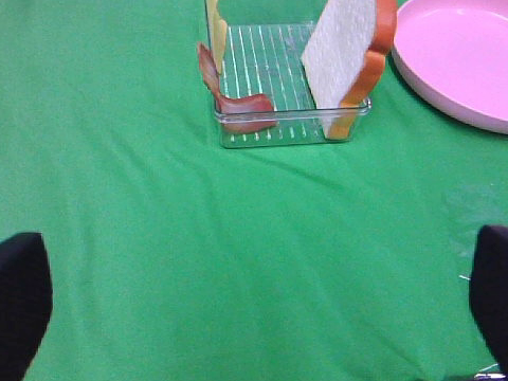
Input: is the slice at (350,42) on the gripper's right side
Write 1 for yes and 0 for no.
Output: 1
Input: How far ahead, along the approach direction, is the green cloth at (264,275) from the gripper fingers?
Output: 22.1 centimeters.
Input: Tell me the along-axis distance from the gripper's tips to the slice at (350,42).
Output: 32.5 centimeters.
